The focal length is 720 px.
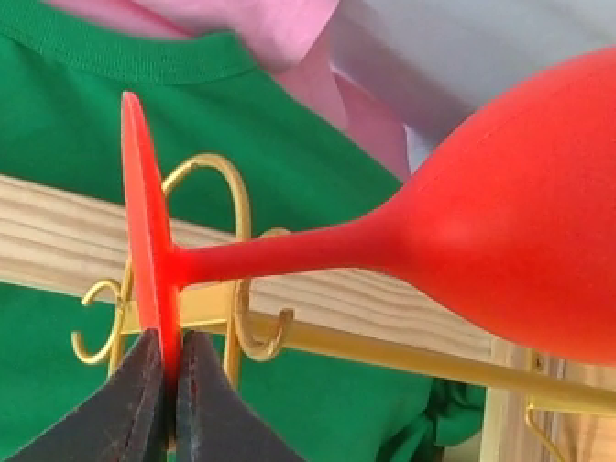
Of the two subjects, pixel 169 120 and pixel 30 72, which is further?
pixel 169 120

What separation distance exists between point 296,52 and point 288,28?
0.046 feet

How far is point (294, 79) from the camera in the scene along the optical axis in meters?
0.424

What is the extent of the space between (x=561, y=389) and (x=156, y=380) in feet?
0.925

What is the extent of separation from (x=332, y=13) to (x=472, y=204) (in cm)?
30.2

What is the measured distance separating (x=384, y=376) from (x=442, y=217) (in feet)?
1.163

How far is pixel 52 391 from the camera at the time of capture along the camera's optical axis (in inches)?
14.90

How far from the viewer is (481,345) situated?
1.545ft

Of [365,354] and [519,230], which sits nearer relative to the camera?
[519,230]

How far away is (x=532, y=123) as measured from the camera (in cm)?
12.8

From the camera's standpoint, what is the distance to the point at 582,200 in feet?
0.401

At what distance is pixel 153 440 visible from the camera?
88 millimetres

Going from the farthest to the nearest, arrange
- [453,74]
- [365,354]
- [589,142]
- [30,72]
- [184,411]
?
[453,74] > [30,72] > [365,354] > [589,142] > [184,411]

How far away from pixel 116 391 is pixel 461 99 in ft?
1.539

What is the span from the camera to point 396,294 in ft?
1.426

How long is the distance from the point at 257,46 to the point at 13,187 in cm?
16.4

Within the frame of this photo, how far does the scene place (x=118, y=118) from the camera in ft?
1.162

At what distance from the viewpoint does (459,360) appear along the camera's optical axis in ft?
1.013

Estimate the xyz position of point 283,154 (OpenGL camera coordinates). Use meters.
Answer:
(-0.015, 0.042, -0.401)

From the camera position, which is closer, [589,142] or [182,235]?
[589,142]

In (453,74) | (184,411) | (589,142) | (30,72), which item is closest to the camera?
(184,411)

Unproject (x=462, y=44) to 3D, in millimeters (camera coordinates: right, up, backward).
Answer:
(93, 114, -457)

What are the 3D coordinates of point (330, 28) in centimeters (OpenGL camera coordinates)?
(1.3, 12.5, -45.1)
